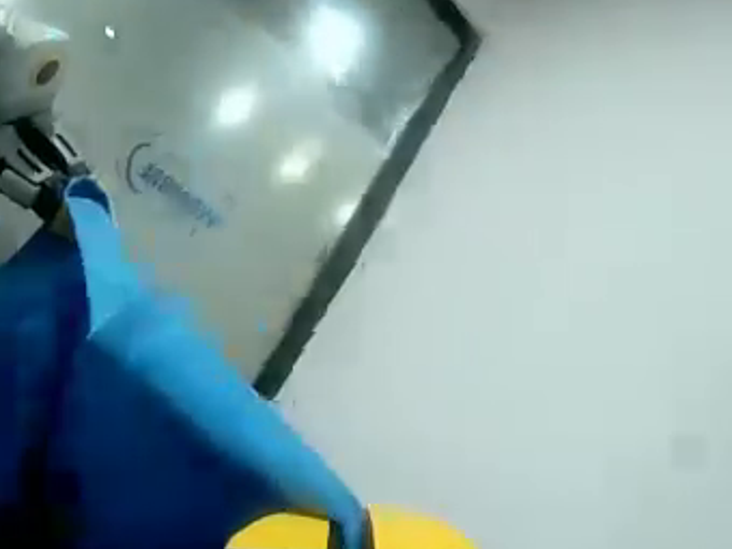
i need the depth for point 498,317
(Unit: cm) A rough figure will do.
~75cm
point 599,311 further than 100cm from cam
no
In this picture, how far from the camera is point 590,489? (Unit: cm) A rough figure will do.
~48cm
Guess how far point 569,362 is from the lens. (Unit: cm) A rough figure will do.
~61cm
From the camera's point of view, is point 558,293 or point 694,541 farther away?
point 558,293
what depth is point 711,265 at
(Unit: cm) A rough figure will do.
~51cm
